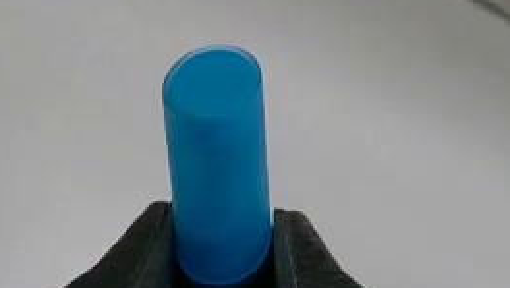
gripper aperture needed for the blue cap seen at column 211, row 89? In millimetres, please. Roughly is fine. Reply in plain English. The breadth of the blue cap seen at column 211, row 89 is about 15 mm.
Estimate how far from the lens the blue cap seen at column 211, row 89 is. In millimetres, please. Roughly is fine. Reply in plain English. The image puts the blue cap seen at column 211, row 89 at a depth of 108 mm.
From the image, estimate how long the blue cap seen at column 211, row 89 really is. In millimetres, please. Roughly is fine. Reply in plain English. In the real world, the longest dimension of the blue cap seen at column 211, row 89 is about 37 mm.
